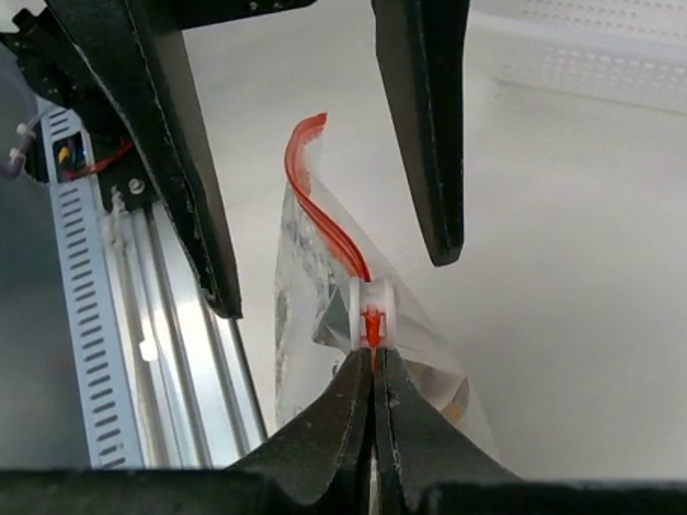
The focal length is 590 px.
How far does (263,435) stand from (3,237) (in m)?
0.306

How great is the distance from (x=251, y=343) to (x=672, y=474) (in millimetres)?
311

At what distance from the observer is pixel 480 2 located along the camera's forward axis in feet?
1.594

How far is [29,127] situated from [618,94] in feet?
1.758

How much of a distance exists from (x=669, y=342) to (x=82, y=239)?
0.480 meters

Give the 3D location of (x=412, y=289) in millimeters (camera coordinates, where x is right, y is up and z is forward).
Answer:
(54, -25, 455)

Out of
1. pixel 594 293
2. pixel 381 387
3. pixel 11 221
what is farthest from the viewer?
pixel 11 221

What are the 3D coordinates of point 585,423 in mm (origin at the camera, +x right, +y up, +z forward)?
(166, -114, 391)

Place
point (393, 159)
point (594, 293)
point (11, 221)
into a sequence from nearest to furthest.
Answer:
point (594, 293), point (393, 159), point (11, 221)

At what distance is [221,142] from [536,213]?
285mm

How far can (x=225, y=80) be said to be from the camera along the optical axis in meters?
0.577

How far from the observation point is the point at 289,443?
8.6cm

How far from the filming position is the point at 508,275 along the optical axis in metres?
0.445

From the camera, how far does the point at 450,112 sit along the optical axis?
11.6 cm

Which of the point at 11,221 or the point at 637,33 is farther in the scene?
the point at 11,221

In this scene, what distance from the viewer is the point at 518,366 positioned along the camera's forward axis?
16.37 inches

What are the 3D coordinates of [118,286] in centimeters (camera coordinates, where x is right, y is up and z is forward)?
(-18.5, -2.4, 50.0)

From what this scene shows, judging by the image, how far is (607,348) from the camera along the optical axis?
40.9 centimetres

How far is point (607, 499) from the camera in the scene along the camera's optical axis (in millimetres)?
32

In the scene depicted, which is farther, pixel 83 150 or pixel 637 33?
pixel 83 150

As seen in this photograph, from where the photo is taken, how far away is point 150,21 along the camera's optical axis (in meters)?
0.104

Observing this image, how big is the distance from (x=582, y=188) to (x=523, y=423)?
0.195 metres

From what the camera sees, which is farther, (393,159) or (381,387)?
(393,159)
